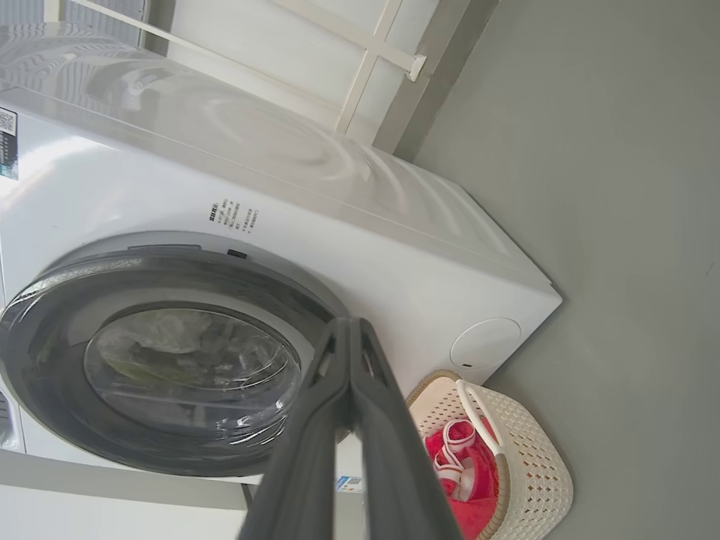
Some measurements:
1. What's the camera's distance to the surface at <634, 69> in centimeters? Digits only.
49.6
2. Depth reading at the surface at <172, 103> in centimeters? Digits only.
44.5
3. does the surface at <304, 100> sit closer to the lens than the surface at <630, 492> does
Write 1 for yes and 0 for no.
0
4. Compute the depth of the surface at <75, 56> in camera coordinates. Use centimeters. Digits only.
43.0
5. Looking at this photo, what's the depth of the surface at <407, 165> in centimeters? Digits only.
71.7
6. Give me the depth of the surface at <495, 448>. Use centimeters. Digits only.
39.8
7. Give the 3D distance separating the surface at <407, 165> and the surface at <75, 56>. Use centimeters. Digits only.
54.0
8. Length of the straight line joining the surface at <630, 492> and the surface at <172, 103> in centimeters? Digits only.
66.9
